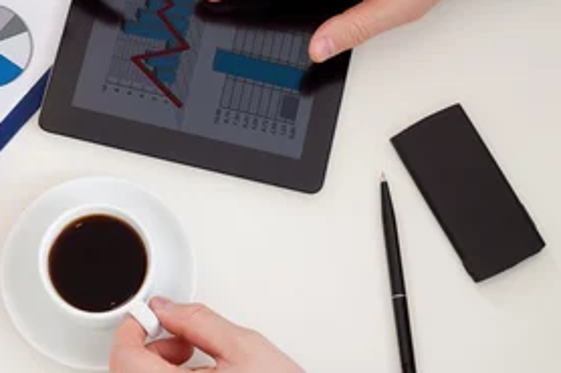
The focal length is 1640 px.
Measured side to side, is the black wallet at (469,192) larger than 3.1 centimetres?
Yes.
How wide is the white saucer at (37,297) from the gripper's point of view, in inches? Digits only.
4.8
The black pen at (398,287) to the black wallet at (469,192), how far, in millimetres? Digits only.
81
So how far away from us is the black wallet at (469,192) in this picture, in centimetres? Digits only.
108.8
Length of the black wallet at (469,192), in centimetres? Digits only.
11.2
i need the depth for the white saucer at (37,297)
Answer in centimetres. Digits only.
105.3
